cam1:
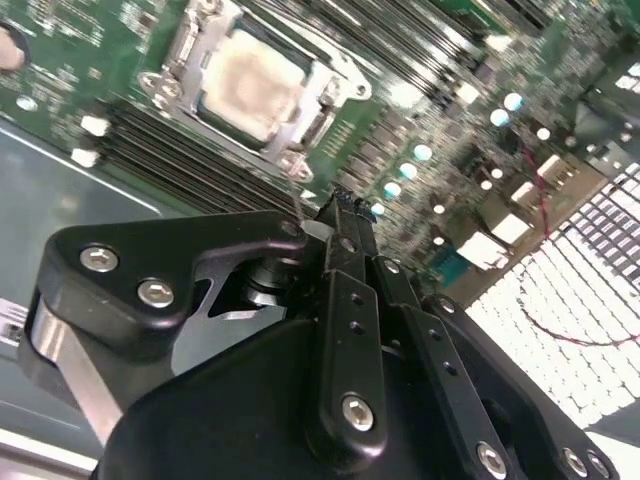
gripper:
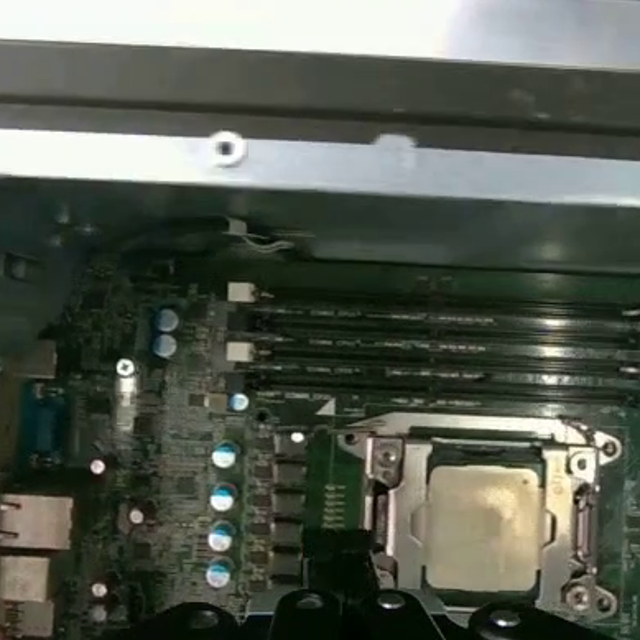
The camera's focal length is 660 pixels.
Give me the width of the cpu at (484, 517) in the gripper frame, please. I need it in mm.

41

